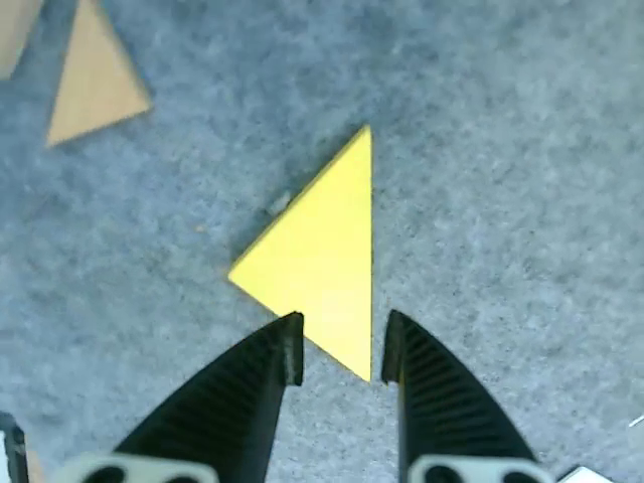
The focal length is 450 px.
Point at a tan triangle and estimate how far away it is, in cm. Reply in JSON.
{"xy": [92, 82], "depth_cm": 13.2}
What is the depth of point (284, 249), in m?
0.153
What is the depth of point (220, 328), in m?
0.176
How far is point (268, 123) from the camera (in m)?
0.145
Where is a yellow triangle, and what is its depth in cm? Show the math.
Position in the image: (322, 243)
Opposite edges: (244, 252), (373, 254)
Apparent size = √((373 - 244)² + (254 - 252)²) = 129 px
Real size ≈ 4.4 cm
Depth = focal length · real size / apparent size = 450 · 4.4 / 129 = 15.3 cm
